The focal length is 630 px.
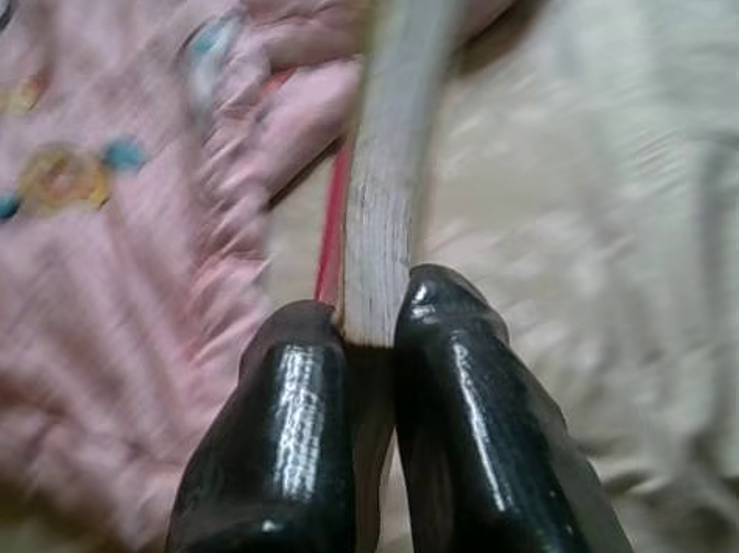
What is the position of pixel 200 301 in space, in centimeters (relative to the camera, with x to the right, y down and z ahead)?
(-11.2, 1.7, 40.1)

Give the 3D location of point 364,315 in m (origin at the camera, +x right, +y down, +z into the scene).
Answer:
(-0.001, 0.005, 0.079)

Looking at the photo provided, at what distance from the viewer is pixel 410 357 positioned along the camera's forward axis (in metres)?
0.074

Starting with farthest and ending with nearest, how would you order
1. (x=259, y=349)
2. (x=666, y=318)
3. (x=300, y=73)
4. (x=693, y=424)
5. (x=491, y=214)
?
(x=300, y=73) → (x=491, y=214) → (x=666, y=318) → (x=693, y=424) → (x=259, y=349)

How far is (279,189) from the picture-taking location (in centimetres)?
50.6

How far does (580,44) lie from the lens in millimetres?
591

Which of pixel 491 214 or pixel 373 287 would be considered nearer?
pixel 373 287

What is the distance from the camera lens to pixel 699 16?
59.7 cm

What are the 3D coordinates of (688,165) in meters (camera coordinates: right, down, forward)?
(0.229, -0.080, 0.458)

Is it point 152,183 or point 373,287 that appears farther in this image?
point 152,183

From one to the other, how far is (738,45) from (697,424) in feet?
1.302

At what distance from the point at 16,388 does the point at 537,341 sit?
12.20 inches

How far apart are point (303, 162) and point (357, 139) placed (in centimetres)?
44.5

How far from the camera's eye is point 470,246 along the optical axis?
42.5cm

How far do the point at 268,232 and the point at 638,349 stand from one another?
10.56 inches

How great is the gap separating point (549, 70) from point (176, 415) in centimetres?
43.9

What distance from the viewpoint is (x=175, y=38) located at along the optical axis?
55.8cm

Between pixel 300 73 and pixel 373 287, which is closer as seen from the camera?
pixel 373 287

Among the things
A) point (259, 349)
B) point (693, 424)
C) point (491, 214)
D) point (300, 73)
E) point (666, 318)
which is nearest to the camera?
point (259, 349)

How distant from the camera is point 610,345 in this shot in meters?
0.359

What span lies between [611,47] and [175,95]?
0.394 metres

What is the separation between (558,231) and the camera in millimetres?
426

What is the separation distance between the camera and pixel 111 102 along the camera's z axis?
53.1 centimetres
